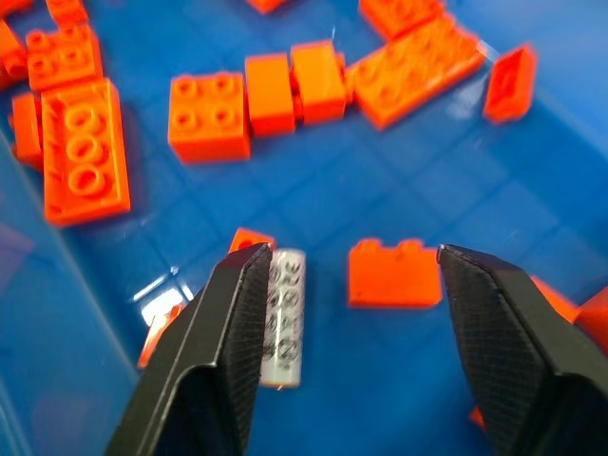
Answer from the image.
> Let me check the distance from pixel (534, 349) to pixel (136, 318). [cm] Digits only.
12.2
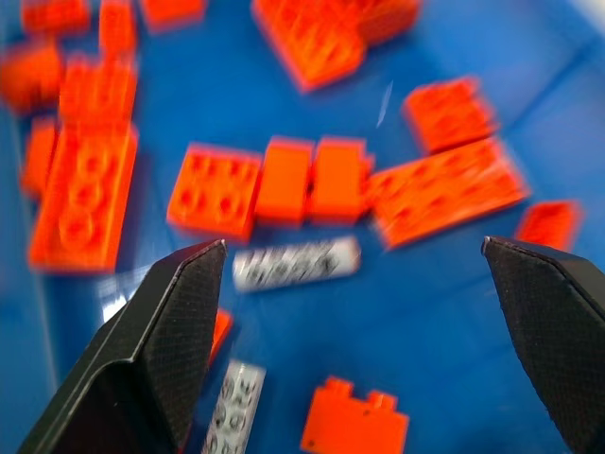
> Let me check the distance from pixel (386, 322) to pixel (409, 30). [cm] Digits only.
16.0
